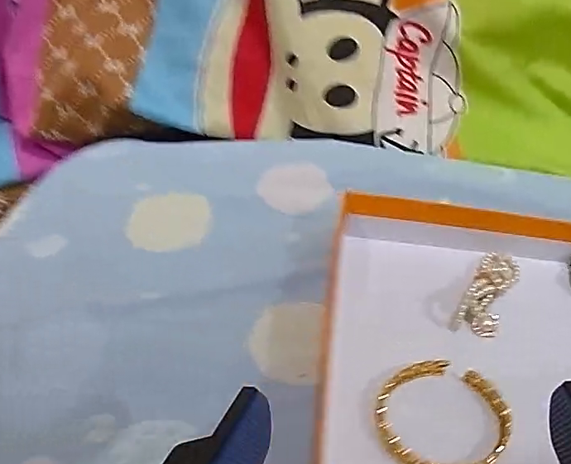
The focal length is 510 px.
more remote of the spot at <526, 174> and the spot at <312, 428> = the spot at <526, 174>
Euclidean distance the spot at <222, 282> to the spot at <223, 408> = 74 mm
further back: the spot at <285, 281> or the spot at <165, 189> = the spot at <165, 189>
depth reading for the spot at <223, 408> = 211 mm
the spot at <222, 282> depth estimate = 266 mm
